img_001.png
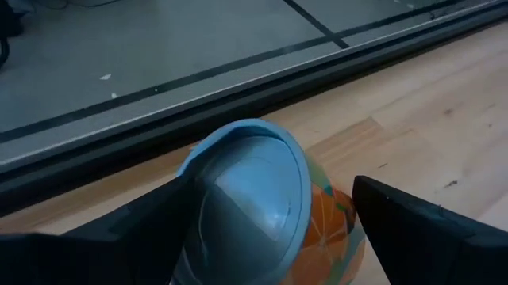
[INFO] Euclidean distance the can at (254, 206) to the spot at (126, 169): 11 cm
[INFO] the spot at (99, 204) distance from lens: 15 cm
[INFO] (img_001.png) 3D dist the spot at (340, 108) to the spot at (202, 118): 11 cm
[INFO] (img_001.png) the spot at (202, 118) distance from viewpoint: 17 cm
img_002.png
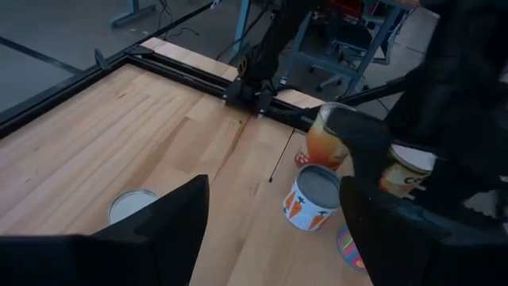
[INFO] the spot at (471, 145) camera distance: 21 cm
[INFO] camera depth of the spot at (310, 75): 286 cm
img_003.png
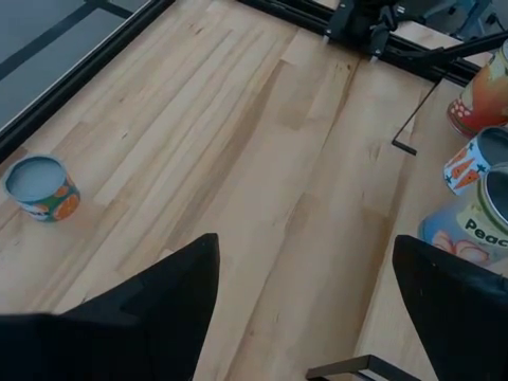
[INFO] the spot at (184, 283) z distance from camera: 8 cm
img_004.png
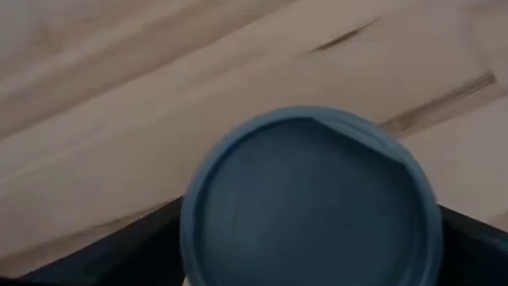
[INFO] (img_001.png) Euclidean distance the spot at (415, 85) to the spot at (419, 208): 20 cm
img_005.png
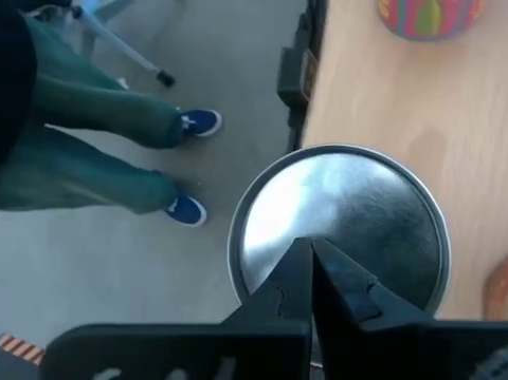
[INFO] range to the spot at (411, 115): 19 cm
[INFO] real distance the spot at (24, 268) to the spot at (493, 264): 182 cm
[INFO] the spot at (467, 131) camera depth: 18 cm
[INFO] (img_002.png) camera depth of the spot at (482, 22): 20 cm
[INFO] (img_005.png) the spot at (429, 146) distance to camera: 18 cm
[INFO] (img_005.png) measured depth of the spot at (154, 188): 114 cm
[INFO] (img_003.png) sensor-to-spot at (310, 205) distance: 51 cm
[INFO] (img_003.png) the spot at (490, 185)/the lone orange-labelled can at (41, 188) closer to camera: the spot at (490, 185)
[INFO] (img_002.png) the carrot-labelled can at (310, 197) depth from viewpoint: 30 cm
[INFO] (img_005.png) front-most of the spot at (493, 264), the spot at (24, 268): the spot at (493, 264)
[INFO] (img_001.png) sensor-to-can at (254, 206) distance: 9 cm
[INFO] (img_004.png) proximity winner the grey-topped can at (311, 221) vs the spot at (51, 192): the grey-topped can at (311, 221)
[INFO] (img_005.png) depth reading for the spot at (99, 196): 101 cm
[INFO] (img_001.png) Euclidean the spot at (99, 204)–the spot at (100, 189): 1 cm
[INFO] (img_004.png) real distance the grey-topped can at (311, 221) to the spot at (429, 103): 8 cm
